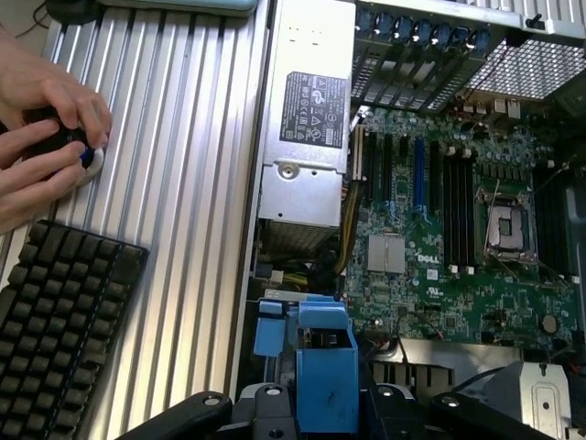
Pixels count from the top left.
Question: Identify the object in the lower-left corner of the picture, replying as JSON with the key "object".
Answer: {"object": "black keyboard"}

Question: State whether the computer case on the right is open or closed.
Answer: The computer case is open, with its internal parts exposed.

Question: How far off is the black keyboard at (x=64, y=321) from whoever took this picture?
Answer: 35.8 cm.

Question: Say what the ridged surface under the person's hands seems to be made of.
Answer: Silvery metal

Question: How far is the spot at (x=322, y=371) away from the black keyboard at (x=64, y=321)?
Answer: 35.1 cm.

